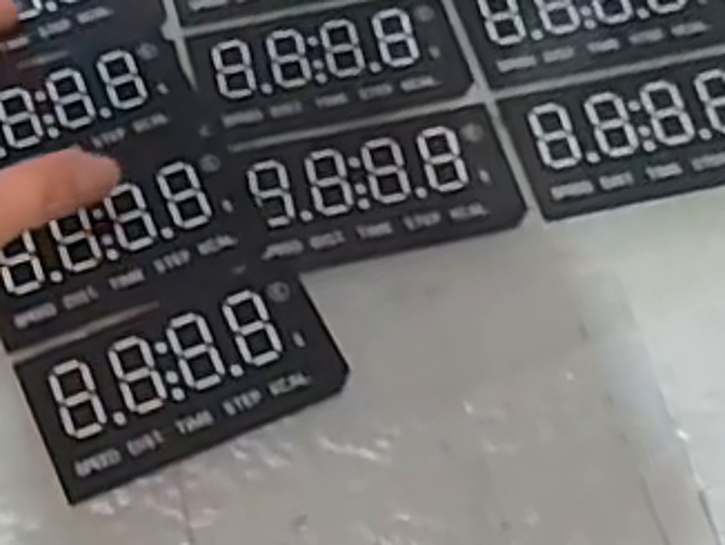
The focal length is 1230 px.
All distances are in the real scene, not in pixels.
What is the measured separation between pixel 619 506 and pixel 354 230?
0.376ft

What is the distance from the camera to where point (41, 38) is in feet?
1.40

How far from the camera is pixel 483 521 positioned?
14.04 inches

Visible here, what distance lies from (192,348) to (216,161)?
0.07 metres

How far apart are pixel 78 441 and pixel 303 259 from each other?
9.1 cm

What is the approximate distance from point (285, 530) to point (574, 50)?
0.651ft

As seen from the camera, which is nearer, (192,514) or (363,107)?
(192,514)

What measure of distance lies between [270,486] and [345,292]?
6.7 centimetres

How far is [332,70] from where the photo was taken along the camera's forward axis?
0.43m

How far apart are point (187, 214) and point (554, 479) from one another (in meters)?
0.14

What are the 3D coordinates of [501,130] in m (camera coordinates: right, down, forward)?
(0.045, -0.047, 0.419)

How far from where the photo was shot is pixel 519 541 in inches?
13.96

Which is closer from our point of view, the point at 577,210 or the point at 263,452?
the point at 263,452

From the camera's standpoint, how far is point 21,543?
337mm

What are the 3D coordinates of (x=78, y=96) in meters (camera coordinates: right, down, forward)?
(-0.097, -0.060, 0.415)

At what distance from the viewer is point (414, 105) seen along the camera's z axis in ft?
1.39

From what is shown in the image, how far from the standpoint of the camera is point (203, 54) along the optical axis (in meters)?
0.43

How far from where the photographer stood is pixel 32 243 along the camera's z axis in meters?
0.38

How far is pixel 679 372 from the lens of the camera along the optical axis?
1.249 feet

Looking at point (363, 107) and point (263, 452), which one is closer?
point (263, 452)

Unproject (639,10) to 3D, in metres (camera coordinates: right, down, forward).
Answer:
(0.095, -0.091, 0.450)
